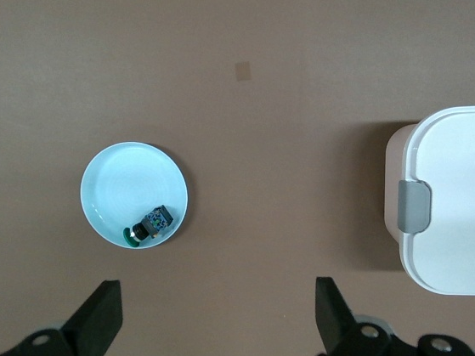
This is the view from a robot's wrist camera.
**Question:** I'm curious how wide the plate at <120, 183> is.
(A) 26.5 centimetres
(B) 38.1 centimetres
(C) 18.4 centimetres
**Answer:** C

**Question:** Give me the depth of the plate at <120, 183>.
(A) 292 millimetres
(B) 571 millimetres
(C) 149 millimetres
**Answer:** B

